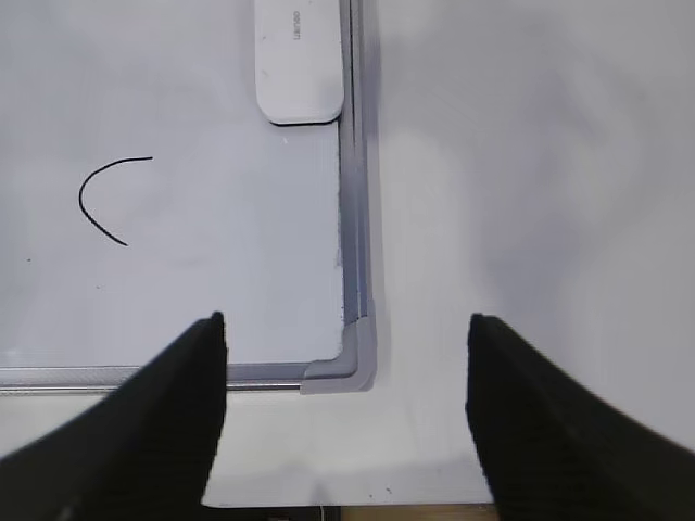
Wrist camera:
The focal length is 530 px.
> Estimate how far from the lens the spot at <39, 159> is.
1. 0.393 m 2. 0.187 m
1. 0.393 m
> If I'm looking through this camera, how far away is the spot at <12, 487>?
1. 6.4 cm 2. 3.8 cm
1. 6.4 cm
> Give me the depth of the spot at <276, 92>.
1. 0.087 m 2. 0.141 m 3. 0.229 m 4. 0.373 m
4. 0.373 m
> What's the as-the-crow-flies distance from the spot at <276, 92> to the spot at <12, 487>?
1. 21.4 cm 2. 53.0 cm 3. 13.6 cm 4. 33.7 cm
4. 33.7 cm
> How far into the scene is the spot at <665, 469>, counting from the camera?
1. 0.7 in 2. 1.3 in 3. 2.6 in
3. 2.6 in
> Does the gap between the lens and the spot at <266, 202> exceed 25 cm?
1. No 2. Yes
2. Yes
